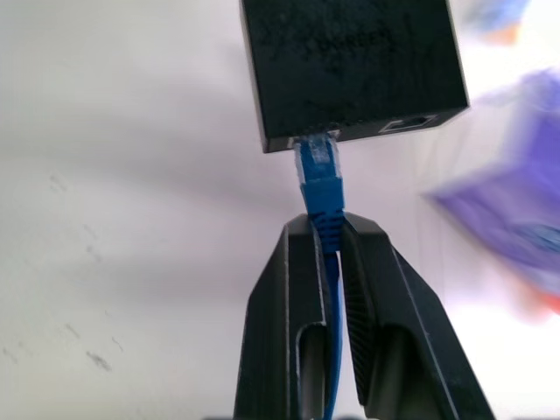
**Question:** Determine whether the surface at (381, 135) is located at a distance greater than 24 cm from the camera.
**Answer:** No

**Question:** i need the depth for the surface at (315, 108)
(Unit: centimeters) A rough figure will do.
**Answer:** 9 cm

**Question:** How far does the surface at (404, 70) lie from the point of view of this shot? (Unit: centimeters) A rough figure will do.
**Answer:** 9 cm

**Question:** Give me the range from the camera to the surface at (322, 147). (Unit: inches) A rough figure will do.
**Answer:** 4 in

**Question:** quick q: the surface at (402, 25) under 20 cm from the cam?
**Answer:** Yes

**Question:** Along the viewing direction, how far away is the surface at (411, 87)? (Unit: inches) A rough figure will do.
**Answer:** 3 in

